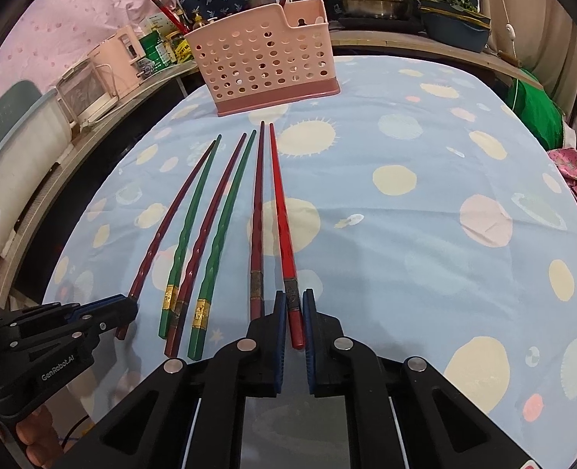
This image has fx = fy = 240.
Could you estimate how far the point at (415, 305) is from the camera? 11.3 cm
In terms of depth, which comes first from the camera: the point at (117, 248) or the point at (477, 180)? the point at (477, 180)
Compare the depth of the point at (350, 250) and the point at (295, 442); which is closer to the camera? the point at (295, 442)
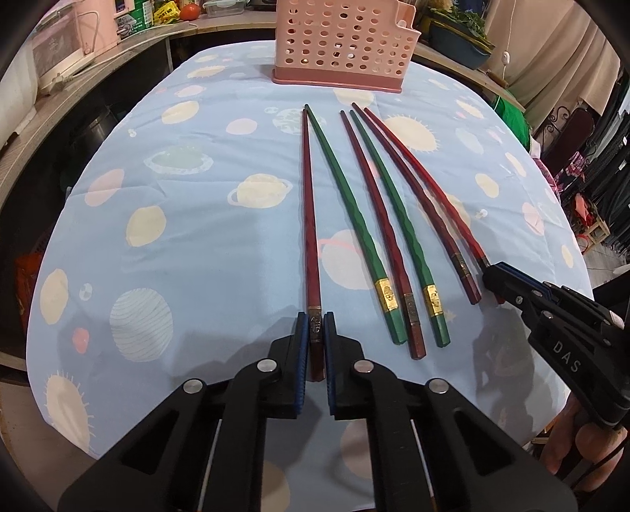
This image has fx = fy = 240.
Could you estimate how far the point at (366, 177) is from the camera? 18.0 cm
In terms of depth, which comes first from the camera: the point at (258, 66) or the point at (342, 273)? the point at (342, 273)
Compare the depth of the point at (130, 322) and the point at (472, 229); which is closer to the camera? the point at (130, 322)
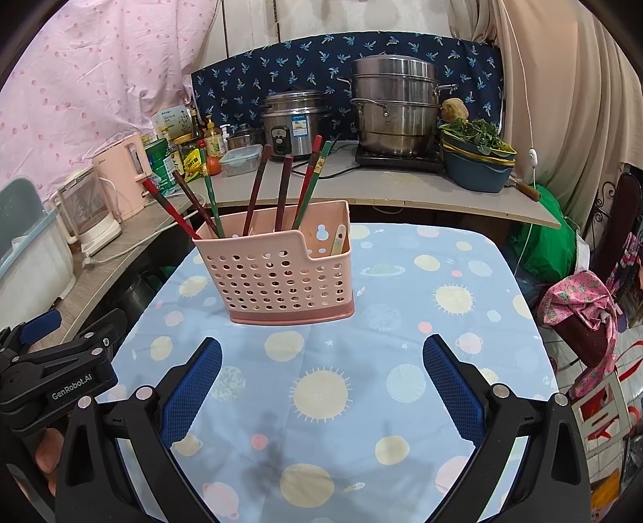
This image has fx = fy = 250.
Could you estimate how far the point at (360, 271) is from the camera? 41.2 cm
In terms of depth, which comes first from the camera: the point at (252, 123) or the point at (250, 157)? the point at (250, 157)
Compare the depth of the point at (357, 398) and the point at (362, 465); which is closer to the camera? the point at (362, 465)
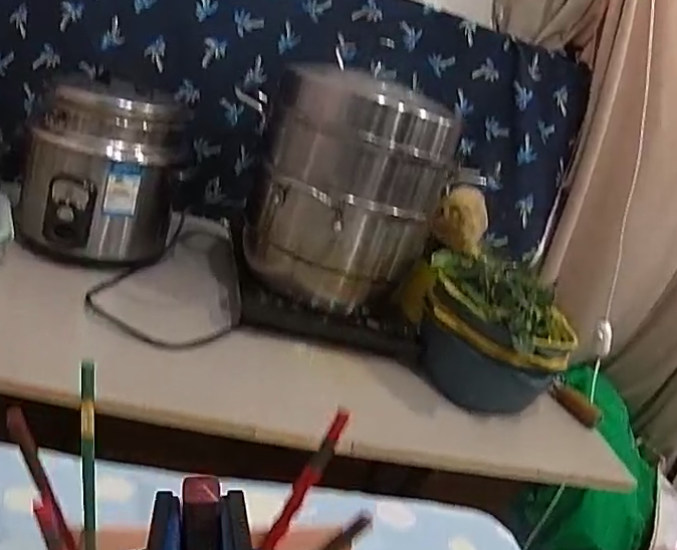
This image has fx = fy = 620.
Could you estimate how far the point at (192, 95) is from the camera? 107.8 cm
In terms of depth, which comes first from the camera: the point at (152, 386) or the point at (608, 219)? the point at (152, 386)
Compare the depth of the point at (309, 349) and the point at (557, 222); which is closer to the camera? the point at (309, 349)
